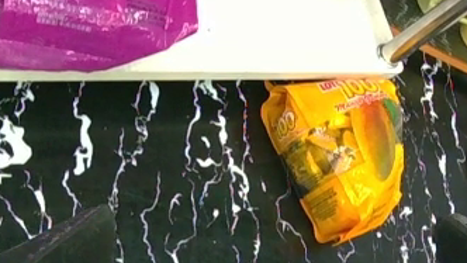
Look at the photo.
Is the orange bag at <334, 131> wider than 8.6 inches in width? True or false?
false

Right or left? Which way must the orange bag at <334, 131> be moved for it to appear horizontally centred in the photo?
left

